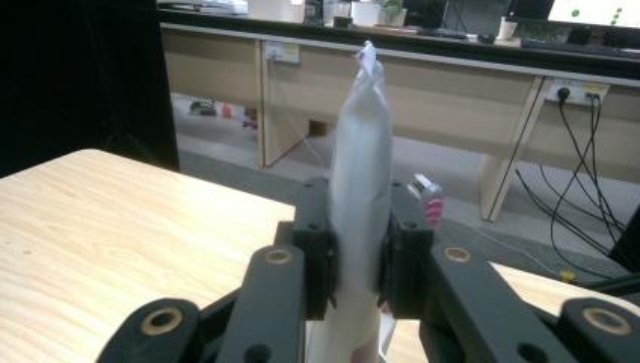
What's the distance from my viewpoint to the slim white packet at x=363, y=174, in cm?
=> I'd estimate 7.6 cm.
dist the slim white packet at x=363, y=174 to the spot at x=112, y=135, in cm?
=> ~150.9 cm
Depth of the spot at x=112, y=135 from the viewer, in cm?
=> That's 131.4 cm.
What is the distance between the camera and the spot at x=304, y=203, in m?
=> Roughly 0.089 m from the viewpoint.
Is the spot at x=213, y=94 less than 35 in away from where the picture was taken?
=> nope
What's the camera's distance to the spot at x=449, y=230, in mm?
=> It's roughly 1432 mm from the lens.
